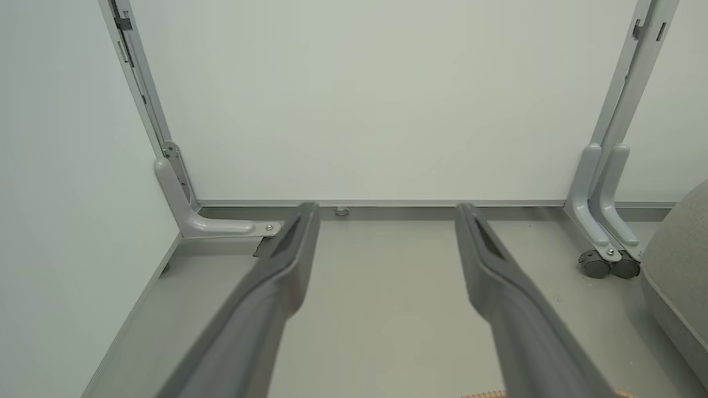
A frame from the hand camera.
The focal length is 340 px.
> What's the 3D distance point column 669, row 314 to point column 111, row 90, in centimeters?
Best guess: 98.0 cm.
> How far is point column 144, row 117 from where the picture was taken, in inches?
It's about 25.2 in away.
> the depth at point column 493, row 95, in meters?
Somewhere near 0.686 m.
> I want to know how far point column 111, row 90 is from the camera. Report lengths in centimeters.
55.1 cm from the camera.
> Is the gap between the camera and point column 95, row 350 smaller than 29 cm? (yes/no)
no
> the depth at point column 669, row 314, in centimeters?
51.3 cm, roughly.
